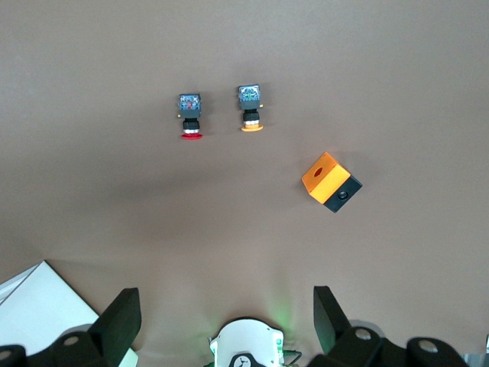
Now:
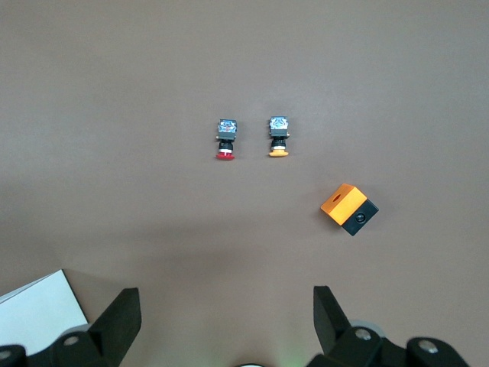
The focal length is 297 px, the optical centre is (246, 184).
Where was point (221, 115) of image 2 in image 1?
[182, 87]
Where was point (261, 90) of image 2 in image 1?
[225, 51]
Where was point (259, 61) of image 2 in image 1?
[218, 12]
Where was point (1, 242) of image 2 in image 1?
out of view
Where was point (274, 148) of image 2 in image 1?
[247, 123]
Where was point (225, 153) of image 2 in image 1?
[191, 133]
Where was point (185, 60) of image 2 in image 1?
[123, 19]
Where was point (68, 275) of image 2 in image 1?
[53, 265]
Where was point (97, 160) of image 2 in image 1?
[48, 150]
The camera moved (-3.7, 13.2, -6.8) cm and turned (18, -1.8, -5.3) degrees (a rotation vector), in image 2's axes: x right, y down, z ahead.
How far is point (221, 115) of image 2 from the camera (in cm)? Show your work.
Match in image 1: (182, 87)
Lens distortion: small
With the camera's turn undone = (182, 87) rotated by (-18, 1.8, 5.3) degrees = (199, 179)
Parallax in y = 179 - 115 = 64 px
Pixels from centre = 179 - 184 = -5 px
Depth = (focal length * move down - pixels from centre * move ahead) / parallax = (297 * 13.2 - (-5) * (-6.8)) / 64 = (3920.4 - 34) / 64 = 3886.4 / 64 = 60.7 cm
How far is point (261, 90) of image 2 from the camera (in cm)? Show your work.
Match in image 1: (225, 51)
Lens distortion: small
With the camera's turn undone = (225, 51) rotated by (-18, 1.8, 5.3) degrees = (243, 151)
Parallax in y = 151 - 90 = 61 px
Pixels from centre = 151 - 184 = -33 px
Depth = (focal length * move down - pixels from centre * move ahead) / parallax = (297 * 13.2 - (-33) * (-6.8)) / 61 = (3920.4 - 224.4) / 61 = 3696 / 61 = 60.6 cm
